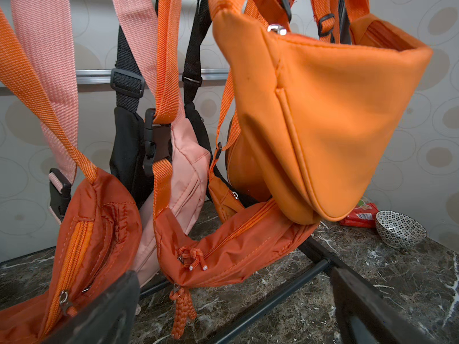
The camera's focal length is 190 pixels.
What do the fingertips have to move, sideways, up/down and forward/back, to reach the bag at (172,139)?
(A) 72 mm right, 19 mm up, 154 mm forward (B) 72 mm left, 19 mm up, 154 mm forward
(B) 72 mm left, 19 mm up, 154 mm forward
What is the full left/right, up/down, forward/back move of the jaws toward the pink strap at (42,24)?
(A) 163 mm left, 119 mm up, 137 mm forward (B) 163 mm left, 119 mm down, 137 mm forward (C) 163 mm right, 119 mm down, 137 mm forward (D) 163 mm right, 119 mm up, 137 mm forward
(A) 163 mm left, 119 mm up, 137 mm forward
